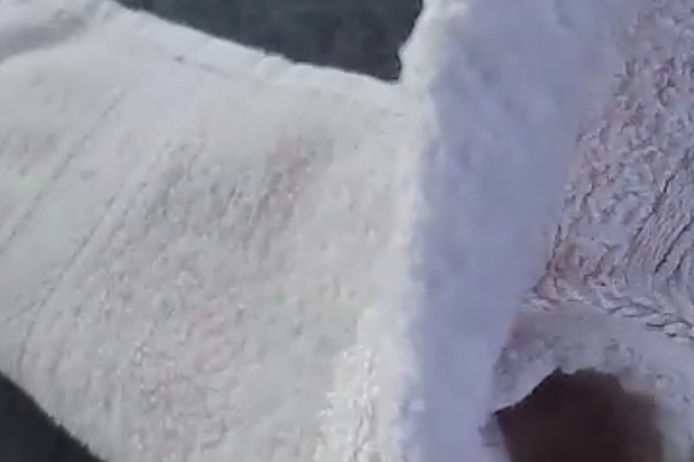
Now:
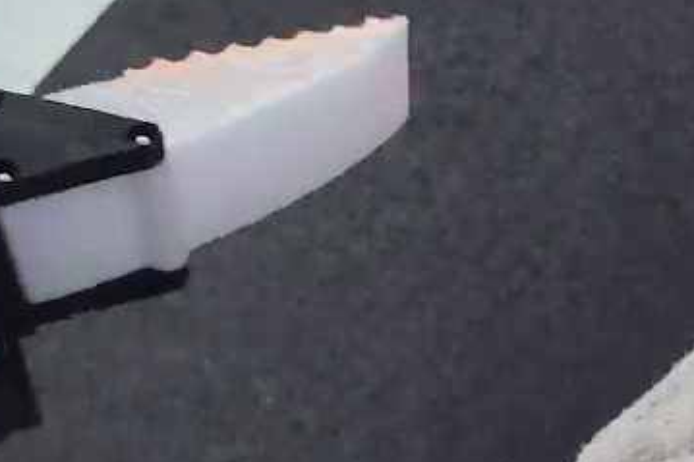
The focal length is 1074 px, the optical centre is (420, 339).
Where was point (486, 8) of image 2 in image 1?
out of view
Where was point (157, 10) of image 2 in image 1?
out of view
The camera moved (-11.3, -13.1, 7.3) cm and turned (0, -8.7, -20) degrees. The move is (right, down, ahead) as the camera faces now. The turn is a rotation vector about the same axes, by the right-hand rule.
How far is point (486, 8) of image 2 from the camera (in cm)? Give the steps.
In image 1: out of view, so can't triangulate
Depth by eye ≈ 31.1 cm
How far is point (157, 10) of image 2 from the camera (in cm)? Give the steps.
In image 1: out of view, so can't triangulate
Depth by eye ≈ 37.7 cm
